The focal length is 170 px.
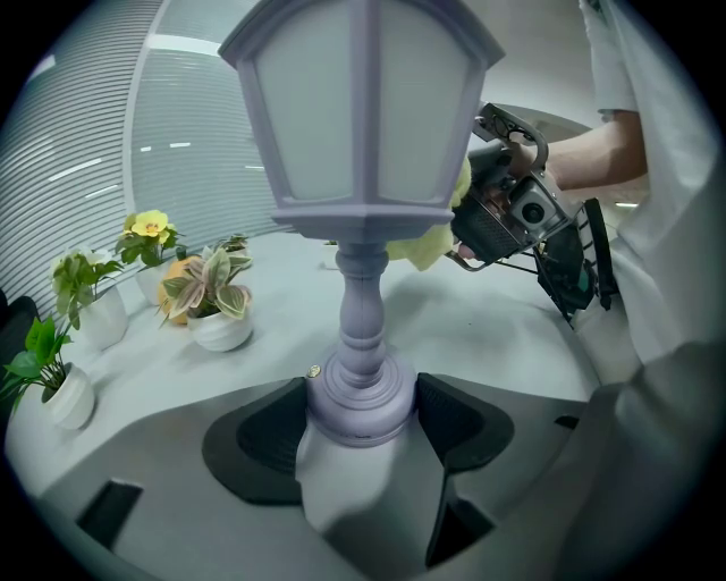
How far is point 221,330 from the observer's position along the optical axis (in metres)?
0.112

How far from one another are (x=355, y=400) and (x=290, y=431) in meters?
0.035

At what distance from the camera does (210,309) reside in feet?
0.375

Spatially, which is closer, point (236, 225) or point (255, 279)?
point (255, 279)

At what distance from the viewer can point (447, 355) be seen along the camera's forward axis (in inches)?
5.44

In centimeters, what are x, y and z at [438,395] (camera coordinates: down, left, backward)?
(4.7, -3.4, -6.5)

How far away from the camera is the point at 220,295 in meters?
0.101

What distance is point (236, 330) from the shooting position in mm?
121

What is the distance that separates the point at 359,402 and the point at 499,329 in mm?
187

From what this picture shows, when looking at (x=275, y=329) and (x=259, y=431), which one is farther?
(x=275, y=329)

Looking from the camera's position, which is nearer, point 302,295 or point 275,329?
point 275,329

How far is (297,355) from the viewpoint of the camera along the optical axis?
0.137 metres

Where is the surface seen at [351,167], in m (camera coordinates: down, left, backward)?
(-0.027, 0.002, -0.032)

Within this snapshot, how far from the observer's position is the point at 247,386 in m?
0.105

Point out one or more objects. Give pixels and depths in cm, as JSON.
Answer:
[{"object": "lamp", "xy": [360, 227], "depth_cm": 3.9}]

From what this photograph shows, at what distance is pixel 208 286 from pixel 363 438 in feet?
0.494

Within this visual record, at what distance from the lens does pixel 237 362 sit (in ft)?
0.403

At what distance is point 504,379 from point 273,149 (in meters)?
0.194
